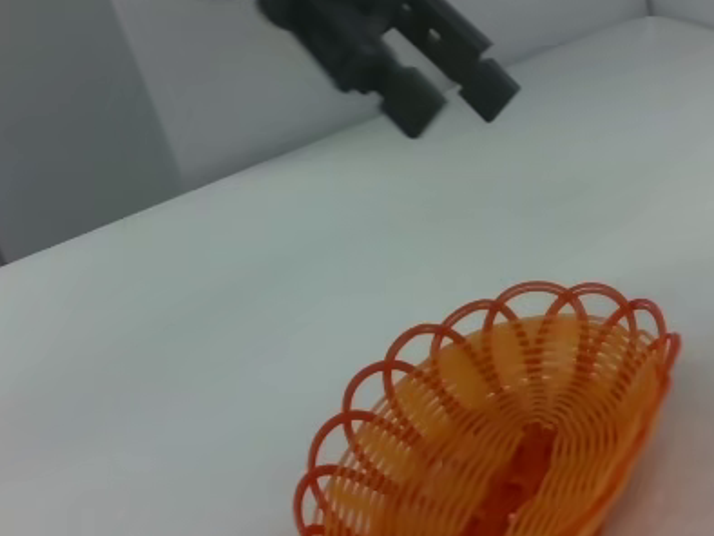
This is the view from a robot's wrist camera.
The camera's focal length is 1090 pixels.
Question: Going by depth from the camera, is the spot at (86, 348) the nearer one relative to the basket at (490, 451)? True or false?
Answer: false

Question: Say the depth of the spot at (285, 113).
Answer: 846 mm

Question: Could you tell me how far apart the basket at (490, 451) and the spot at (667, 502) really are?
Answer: 75 mm

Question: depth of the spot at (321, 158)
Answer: 814 mm

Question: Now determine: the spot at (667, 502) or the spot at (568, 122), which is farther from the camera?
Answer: the spot at (568, 122)

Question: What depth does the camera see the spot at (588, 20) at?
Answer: 867 mm

